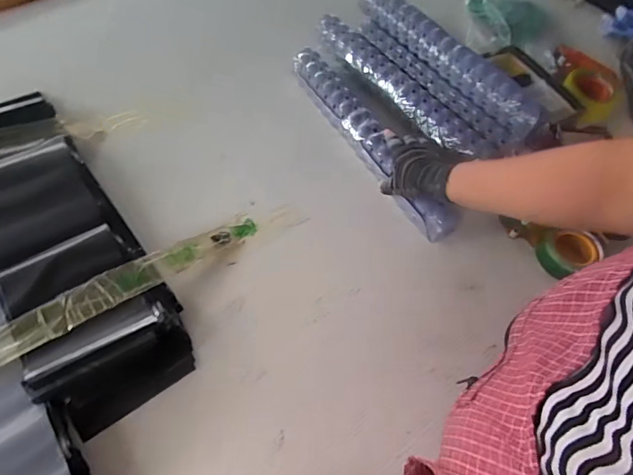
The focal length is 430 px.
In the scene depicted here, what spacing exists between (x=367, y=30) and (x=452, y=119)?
296 millimetres

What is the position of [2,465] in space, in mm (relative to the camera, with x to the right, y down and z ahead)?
(-338, 246, 459)

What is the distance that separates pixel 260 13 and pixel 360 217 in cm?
94.1

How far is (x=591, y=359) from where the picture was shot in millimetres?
286

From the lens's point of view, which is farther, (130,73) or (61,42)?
(130,73)

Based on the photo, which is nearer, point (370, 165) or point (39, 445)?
point (39, 445)

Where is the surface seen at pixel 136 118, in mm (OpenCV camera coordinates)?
(-333, -220, 788)

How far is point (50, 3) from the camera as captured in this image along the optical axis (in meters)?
1.01

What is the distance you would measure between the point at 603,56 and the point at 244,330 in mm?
1139

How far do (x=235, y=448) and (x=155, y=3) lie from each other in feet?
3.74

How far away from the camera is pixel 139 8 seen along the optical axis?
3.728ft

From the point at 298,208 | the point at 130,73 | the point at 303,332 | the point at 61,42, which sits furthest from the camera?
the point at 130,73

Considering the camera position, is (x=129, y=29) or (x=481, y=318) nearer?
(x=481, y=318)

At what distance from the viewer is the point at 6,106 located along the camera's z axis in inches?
28.80

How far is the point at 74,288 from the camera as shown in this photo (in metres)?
0.58

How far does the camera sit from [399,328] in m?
0.61

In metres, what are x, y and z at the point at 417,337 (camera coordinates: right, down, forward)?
(0.144, 0.143, 0.612)

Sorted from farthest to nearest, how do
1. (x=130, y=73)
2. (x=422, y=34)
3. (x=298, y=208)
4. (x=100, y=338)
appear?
(x=130, y=73), (x=422, y=34), (x=298, y=208), (x=100, y=338)

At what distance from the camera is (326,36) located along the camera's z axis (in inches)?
35.14

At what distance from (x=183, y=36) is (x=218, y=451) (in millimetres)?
1212

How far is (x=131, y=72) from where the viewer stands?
129.6 cm

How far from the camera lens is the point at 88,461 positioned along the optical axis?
499 mm

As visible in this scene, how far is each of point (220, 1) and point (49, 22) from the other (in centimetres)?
46.2
